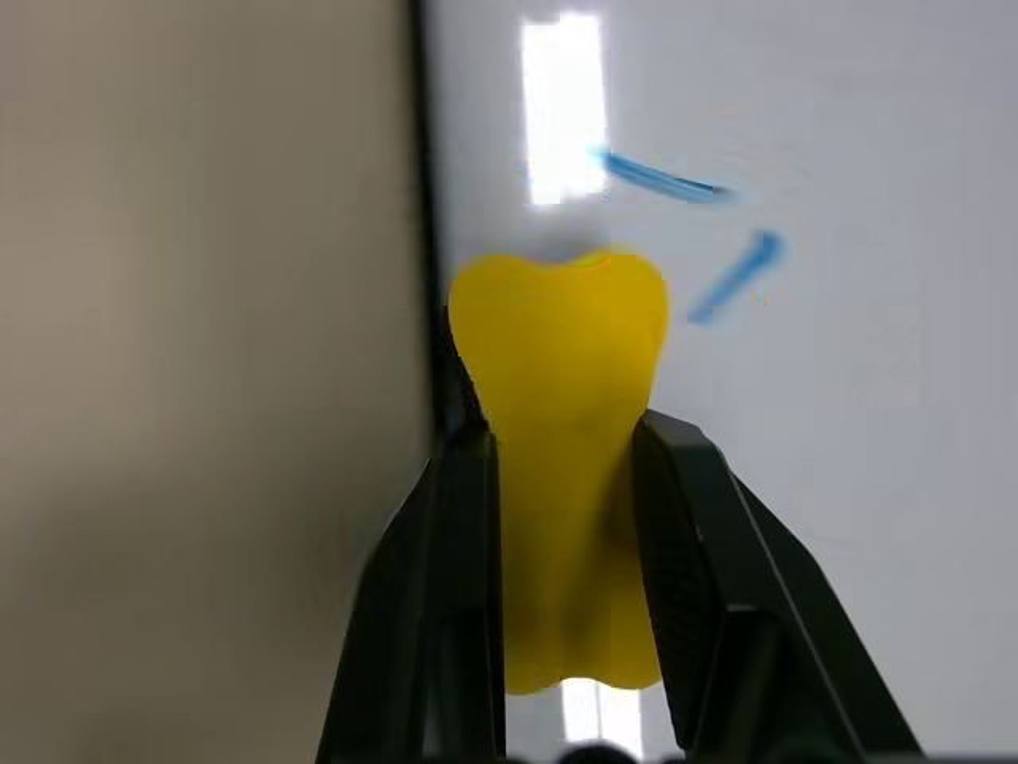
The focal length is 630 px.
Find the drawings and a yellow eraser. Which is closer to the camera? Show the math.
Drawings: pixel (738, 277), depth ≈ 11.7 cm
Yellow eraser: pixel (559, 414), depth ≈ 8.9 cm
Depths: 8.9 < 11.7
Closer to the camera: yellow eraser
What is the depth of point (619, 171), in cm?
11.2
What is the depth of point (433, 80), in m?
0.104
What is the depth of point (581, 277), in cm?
8.7
